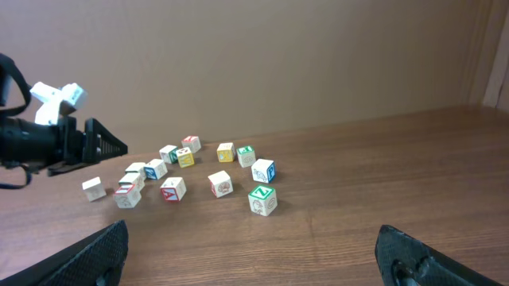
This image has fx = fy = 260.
> If someone named the wrong side of the baseball cube at (262,197) for the whitish cube at (173,189) from the camera's view, which side would a correction say: right or left?
Options: left | right
left
> If the baseball cube at (262,197) were moved slightly leftward in the frame, would it get farther from the whitish cube at (173,189) in the image?
Options: no | yes
no
